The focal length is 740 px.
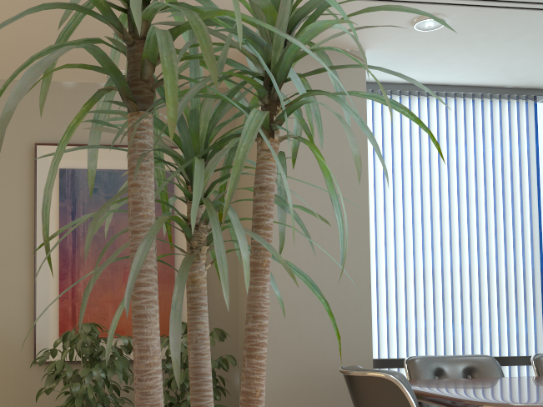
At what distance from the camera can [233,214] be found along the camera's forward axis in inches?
49.7

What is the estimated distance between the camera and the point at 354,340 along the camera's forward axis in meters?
5.18

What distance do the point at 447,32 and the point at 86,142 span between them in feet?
9.31

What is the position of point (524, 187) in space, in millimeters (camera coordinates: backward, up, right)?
(-6517, 125, 2148)

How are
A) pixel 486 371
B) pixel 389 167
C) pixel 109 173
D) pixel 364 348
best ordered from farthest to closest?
pixel 389 167
pixel 109 173
pixel 364 348
pixel 486 371

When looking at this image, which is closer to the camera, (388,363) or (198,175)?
(198,175)

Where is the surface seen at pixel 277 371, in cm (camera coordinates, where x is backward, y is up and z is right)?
(-502, -116, 4)

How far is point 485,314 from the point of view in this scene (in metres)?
6.25

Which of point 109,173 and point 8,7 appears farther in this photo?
point 109,173

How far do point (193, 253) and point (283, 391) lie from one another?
12.6 feet

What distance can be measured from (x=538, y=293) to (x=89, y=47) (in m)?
5.93

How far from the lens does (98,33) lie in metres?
5.06

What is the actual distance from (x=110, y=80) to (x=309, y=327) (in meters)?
3.91

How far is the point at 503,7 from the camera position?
4906mm

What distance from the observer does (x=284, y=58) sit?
126cm

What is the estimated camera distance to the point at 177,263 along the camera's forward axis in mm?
5900

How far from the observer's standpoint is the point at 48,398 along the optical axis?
18.1ft

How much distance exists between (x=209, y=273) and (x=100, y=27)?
6.92 feet

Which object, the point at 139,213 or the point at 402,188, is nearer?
the point at 139,213

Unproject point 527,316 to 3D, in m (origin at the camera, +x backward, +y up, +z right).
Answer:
(-6.32, -0.96, 2.15)

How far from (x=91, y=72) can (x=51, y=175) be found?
185 inches

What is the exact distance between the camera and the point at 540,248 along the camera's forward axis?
21.4ft

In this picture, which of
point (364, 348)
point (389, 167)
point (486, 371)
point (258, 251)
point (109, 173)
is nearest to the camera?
point (258, 251)
